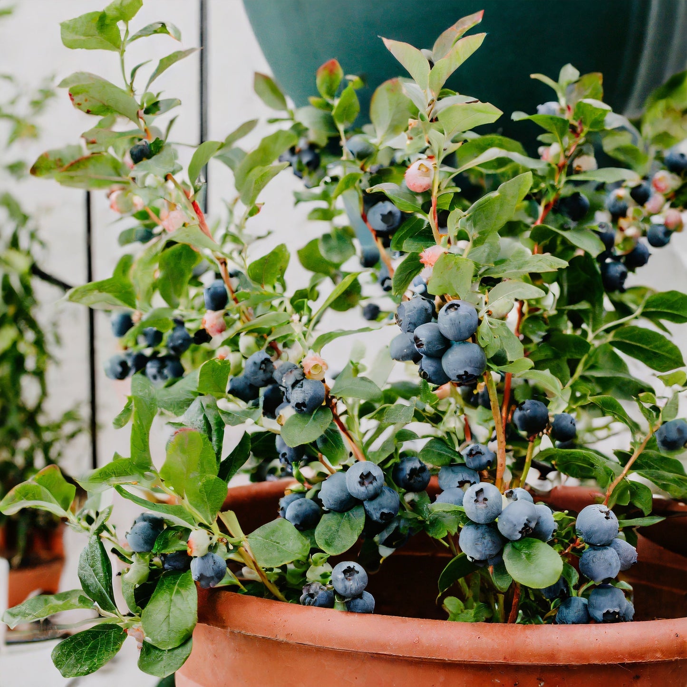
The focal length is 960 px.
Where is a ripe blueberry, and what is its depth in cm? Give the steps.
Pixel: (464, 362)
Edge pixels: (441, 364), (486, 360)
Size in the image = sqrt((486 - 441)^2 + (364 - 360)^2) = 45 px
Physical size: about 1.5 cm
Depth = focal length * physical size / size in the image = 960 * 1.5 / 45 = 32.0 cm
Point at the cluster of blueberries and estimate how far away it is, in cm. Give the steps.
Pixel: (597, 571)
Edge pixels: (588, 622), (607, 507)
Size in the image = sqrt((607 - 588)^2 + (622 - 507)^2) = 117 px
Physical size: about 4.2 cm
Depth = focal length * physical size / size in the image = 960 * 4.2 / 117 = 34.5 cm
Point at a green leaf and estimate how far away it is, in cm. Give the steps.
Pixel: (100, 96)
Edge pixels: (62, 80), (137, 112)
Size in the image = sqrt((137 - 62)^2 + (112 - 80)^2) = 82 px
Physical size: about 3.3 cm
Depth = focal length * physical size / size in the image = 960 * 3.3 / 82 = 38.6 cm
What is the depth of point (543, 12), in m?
0.450
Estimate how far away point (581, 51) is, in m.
0.467
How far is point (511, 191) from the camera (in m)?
0.351
